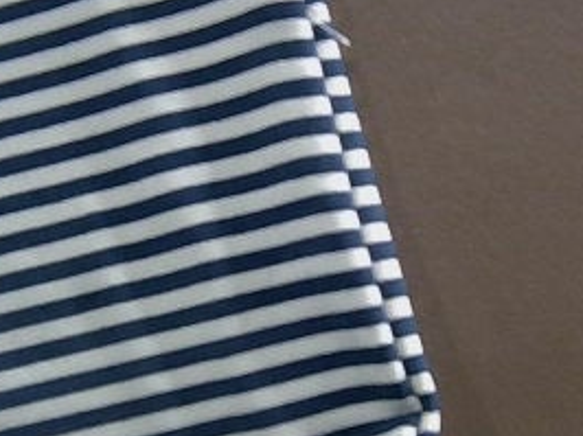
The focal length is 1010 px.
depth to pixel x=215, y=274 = 16.6 cm
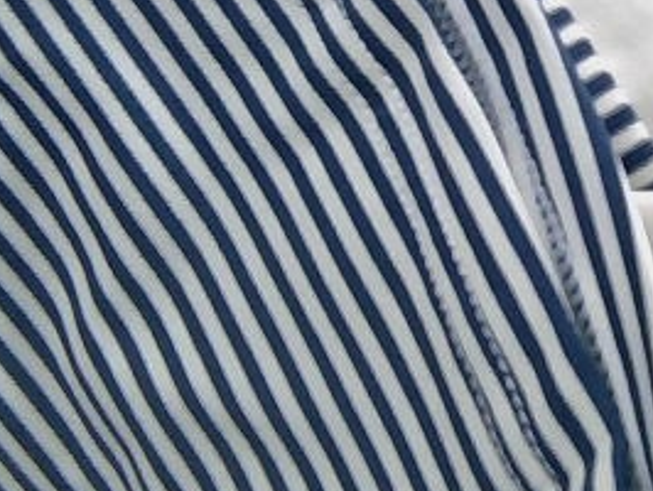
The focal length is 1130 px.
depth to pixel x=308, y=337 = 20.5 cm
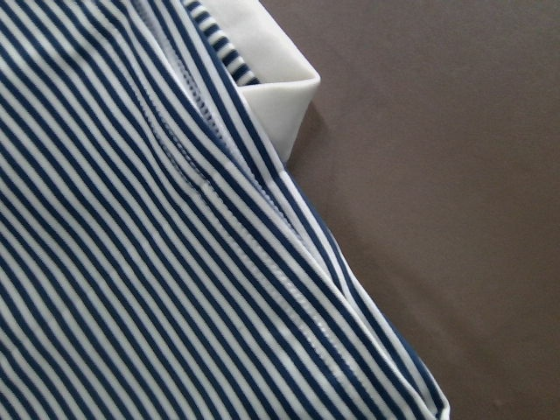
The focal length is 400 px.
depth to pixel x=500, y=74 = 17.1 cm
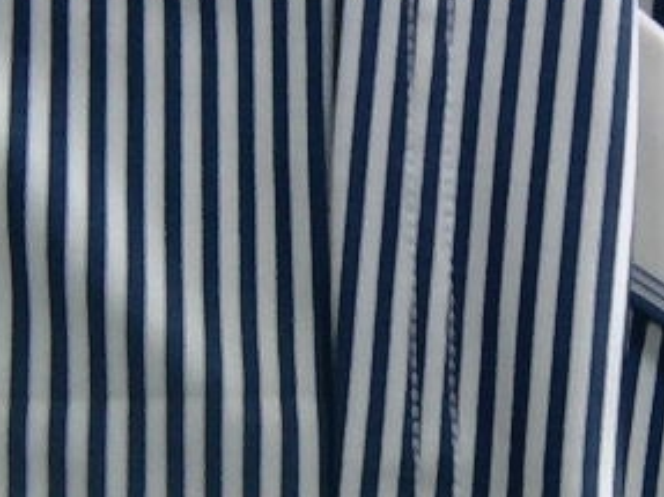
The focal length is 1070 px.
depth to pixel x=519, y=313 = 16.9 cm
